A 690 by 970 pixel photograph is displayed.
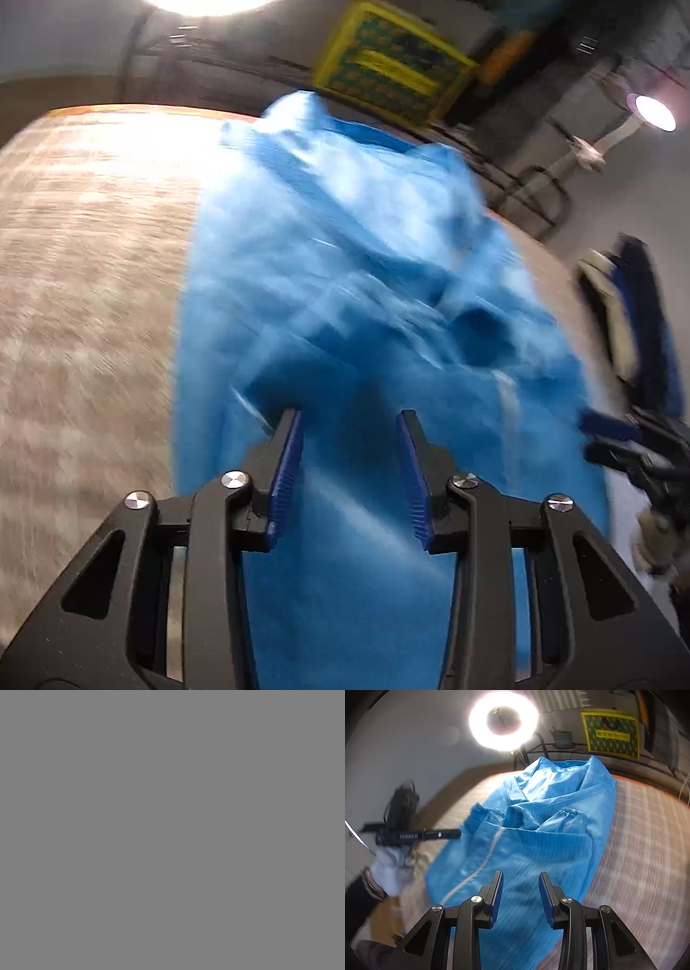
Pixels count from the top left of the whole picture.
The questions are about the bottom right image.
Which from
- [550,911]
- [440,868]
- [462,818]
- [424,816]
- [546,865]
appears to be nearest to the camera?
[550,911]

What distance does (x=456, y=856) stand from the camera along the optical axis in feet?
0.831

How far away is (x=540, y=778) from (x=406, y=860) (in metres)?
0.373

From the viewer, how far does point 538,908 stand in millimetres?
121

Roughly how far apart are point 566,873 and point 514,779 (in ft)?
1.047

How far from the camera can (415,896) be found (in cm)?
25.2

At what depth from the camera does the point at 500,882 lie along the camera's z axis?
103 mm

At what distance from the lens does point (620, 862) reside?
0.462ft

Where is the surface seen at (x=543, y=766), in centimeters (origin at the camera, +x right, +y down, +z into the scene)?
(7.9, -23.3, 37.2)

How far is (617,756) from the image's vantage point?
0.488 m

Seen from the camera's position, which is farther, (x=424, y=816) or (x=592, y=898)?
(x=424, y=816)

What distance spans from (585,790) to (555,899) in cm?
22.1

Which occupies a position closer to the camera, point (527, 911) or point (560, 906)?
point (560, 906)

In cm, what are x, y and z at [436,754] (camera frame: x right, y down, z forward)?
(-150.5, -156.8, 170.5)

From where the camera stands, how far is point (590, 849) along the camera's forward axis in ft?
0.441

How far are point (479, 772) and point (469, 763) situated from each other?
30.27 inches

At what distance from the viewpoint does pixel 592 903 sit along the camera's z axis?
0.418 feet

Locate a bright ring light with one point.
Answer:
[503,722]
